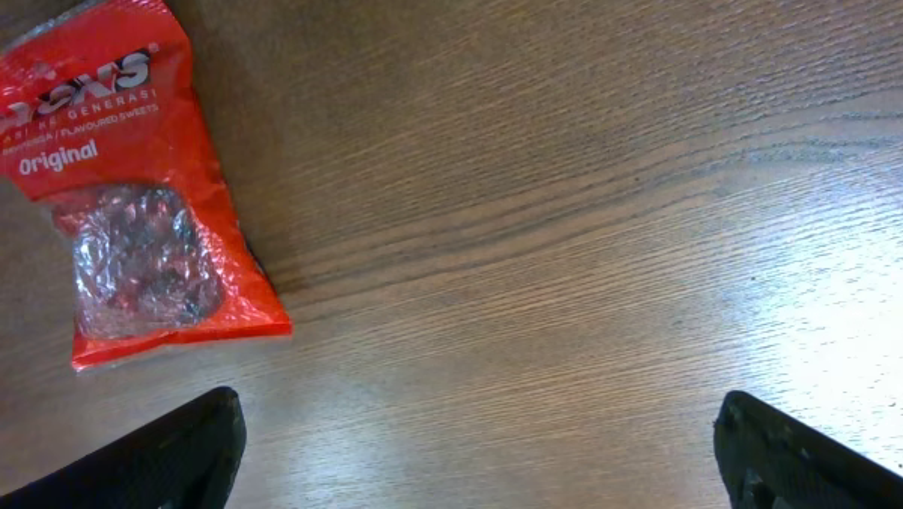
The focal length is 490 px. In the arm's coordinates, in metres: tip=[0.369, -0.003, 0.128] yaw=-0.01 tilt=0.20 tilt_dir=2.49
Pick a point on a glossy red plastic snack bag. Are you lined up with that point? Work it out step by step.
Glossy red plastic snack bag: pixel (109, 157)
Going straight down, the gripper lands at: (526, 222)
Gap right in the image ≈ -0.180 m
Gap up in the image ≈ 0.030 m
Image right, in the arm's axes = (cos(yaw), sin(yaw)) = (cos(-0.01), sin(-0.01)) = (1.000, -0.010)
Image up, in the arm's axes = (-sin(yaw), cos(yaw)) = (0.010, 1.000)
Move = gap right × image right + gap up × image up = -0.180 × (1.000, -0.010) + 0.030 × (0.010, 1.000) = (-0.180, 0.032) m
Goal = tip + move = (0.369, -0.003) + (-0.180, 0.032) = (0.189, 0.029) m
Distance to move = √((-0.180)² + 0.032²) = 0.183 m
Lined up (within 0.02 m)? 0.183 ≥ 0.02, so no
